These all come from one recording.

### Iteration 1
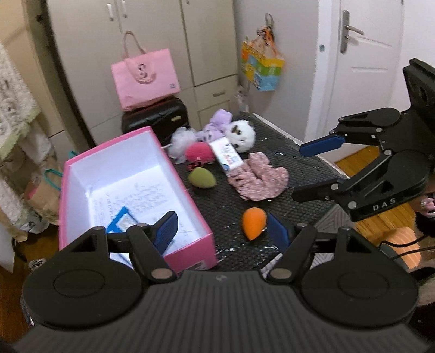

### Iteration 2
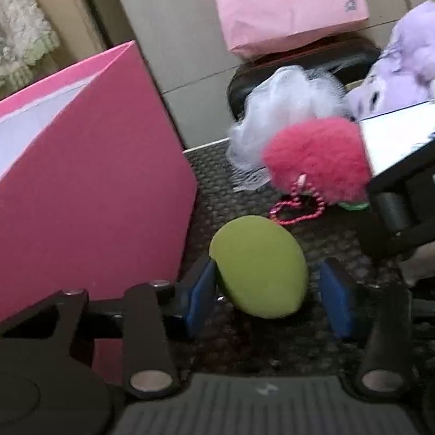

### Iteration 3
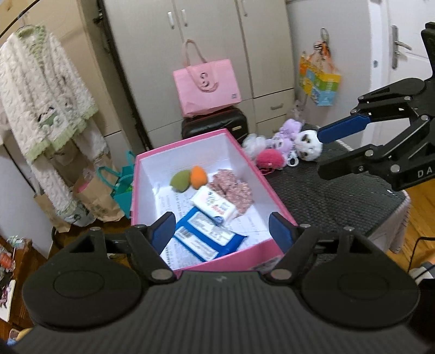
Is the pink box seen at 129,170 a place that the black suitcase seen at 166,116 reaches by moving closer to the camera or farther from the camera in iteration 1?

Closer

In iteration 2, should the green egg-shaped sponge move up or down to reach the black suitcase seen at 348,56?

Up

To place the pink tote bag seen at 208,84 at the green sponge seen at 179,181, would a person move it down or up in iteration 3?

Down

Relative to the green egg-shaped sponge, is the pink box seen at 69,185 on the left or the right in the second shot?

Left

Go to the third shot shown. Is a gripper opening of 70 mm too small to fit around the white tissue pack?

No

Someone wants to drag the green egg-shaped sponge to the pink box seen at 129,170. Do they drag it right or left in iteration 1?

Left

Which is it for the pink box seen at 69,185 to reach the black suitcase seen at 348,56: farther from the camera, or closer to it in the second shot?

Farther

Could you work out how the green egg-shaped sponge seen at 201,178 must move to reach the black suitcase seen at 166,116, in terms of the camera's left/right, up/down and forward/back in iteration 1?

232 mm to the left, then 283 mm up, then 584 mm forward

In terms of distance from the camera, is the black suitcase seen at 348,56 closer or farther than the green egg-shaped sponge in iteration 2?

Farther

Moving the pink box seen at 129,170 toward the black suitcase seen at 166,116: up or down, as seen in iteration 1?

Up

